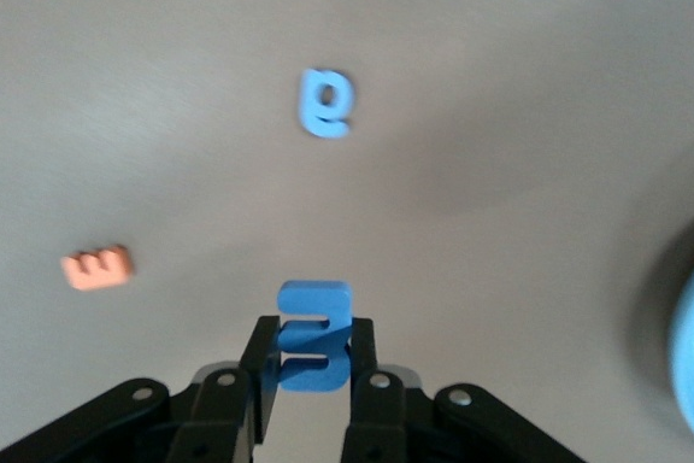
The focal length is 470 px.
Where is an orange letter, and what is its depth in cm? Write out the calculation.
Location: (99, 267)
Endpoints: (65, 275), (131, 262)
Size in pixels = sqrt((131 - 65)^2 + (275 - 262)^2) = 67 px
Real size: about 3.8 cm
Distance = focal length * real size / size in pixels = 470 * 3.8 / 67 = 26.7 cm
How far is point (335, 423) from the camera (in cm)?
30.1
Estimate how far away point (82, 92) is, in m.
0.242
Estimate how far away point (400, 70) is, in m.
0.240
